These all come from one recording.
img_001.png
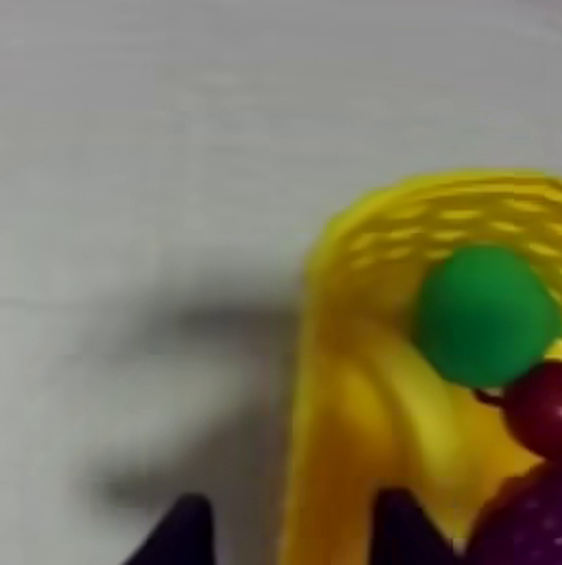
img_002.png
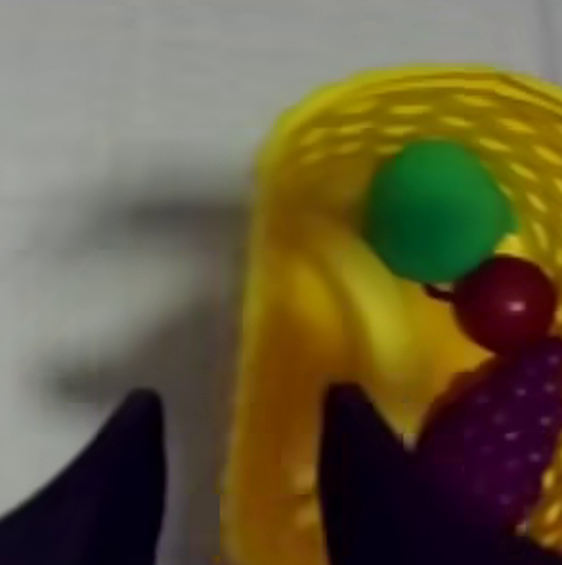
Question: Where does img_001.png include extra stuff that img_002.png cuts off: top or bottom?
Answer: top

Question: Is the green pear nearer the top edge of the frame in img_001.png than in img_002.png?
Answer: no

